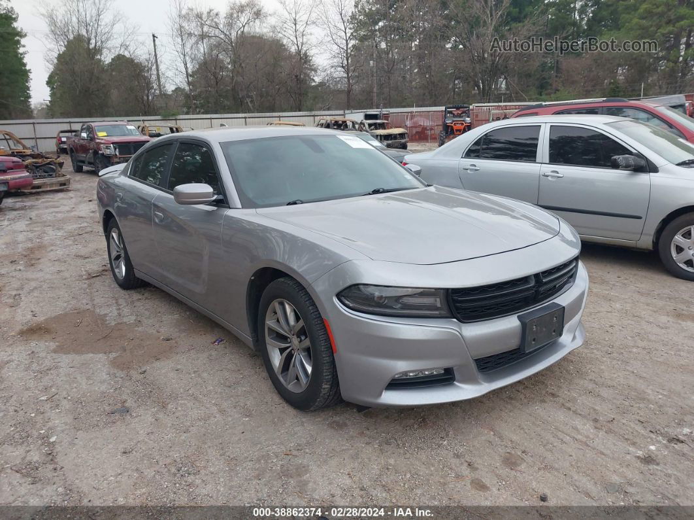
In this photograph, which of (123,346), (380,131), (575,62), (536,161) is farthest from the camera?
(575,62)

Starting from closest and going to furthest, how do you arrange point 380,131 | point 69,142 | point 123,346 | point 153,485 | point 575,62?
point 153,485, point 123,346, point 69,142, point 380,131, point 575,62

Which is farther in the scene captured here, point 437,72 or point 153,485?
point 437,72

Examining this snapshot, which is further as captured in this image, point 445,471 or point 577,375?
point 577,375

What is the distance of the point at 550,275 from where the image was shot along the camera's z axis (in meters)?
2.88

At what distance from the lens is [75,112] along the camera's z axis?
4341cm

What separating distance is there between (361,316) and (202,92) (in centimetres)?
5088

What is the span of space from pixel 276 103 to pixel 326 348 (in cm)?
5023

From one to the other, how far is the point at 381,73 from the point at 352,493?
167 feet

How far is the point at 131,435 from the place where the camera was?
289 centimetres

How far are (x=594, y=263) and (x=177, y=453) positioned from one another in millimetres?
4993

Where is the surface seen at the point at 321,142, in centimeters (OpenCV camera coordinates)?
(-20, -92, 409)

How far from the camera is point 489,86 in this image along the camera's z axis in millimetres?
48062

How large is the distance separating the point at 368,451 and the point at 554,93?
5190cm

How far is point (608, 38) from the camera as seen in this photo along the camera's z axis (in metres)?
42.2

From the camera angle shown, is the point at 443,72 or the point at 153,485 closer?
the point at 153,485

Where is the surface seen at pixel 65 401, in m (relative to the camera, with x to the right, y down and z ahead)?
(-1.78, 0.89, 3.28)

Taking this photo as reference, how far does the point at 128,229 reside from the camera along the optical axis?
4.94 meters

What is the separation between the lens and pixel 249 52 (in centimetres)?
4788

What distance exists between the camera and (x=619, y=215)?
5480 millimetres

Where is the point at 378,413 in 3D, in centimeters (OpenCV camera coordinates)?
(18, 89, 301)

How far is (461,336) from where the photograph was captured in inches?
98.8

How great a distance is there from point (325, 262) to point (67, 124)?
128ft
